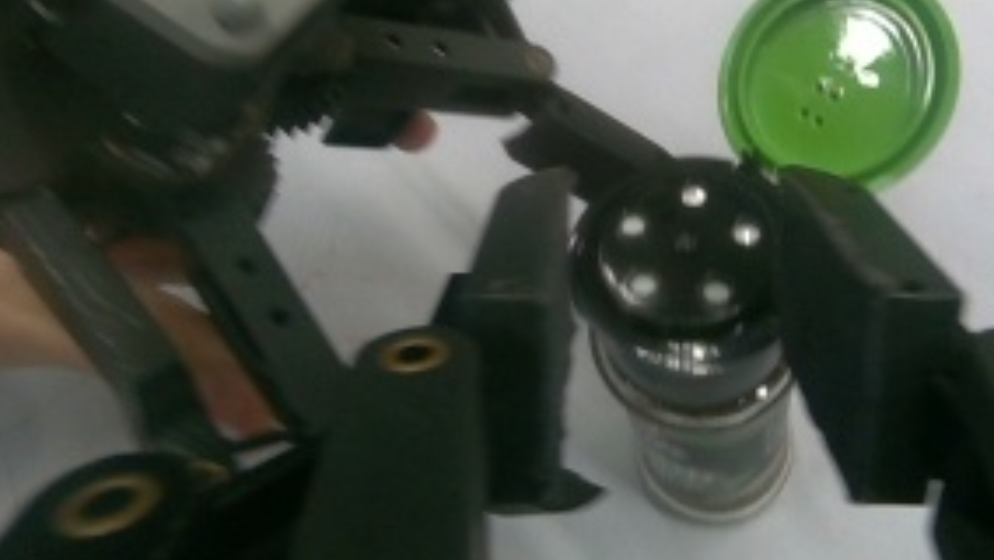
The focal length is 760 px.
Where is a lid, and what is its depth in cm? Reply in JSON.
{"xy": [838, 92], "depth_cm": 13.0}
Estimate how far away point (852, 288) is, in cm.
7.6
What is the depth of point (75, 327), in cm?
10.9
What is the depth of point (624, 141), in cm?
18.1
